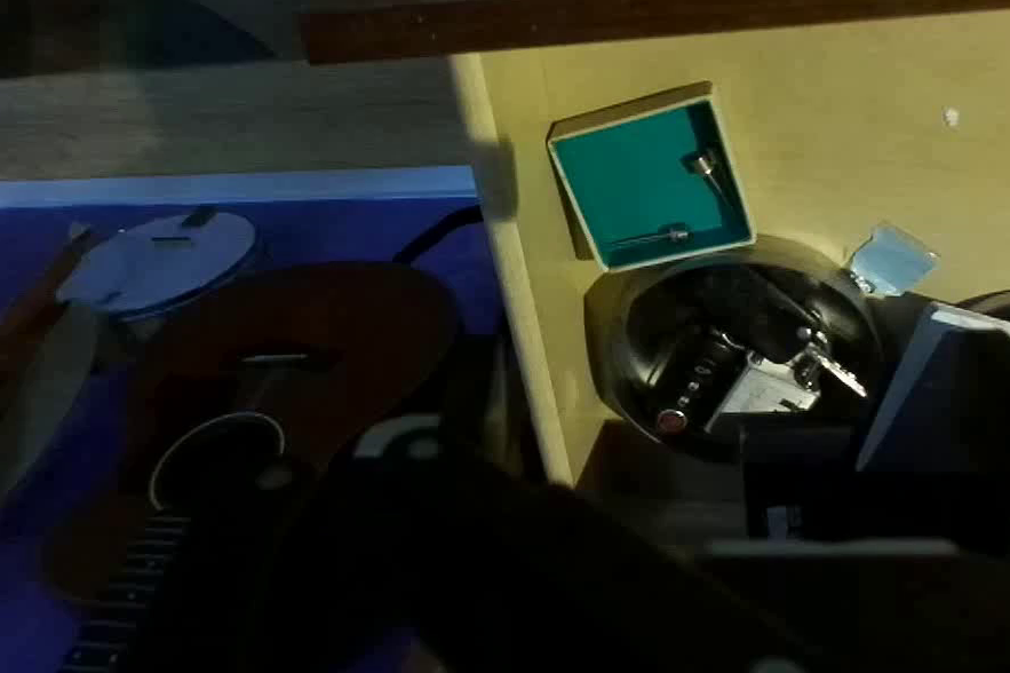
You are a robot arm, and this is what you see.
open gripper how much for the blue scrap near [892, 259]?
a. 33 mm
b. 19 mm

a

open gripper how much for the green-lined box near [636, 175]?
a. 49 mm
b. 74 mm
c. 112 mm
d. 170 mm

b

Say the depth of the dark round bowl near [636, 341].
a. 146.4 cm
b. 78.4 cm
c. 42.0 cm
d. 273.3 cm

c

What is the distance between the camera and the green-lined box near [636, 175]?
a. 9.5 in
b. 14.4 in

b

